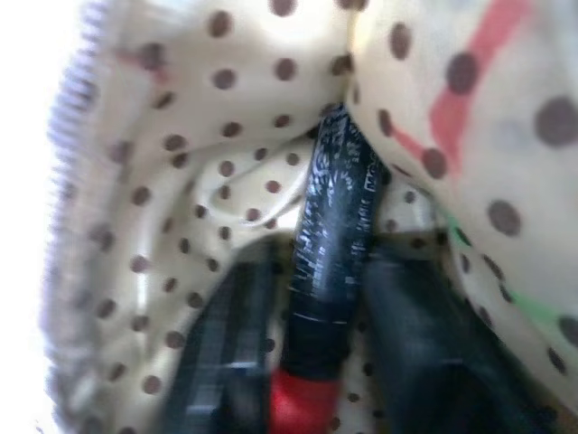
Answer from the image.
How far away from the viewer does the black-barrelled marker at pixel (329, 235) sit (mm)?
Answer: Roughly 85 millimetres from the viewpoint.
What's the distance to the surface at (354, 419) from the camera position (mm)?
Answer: 105 millimetres or so.
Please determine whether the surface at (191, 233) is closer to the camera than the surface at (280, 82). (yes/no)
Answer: no
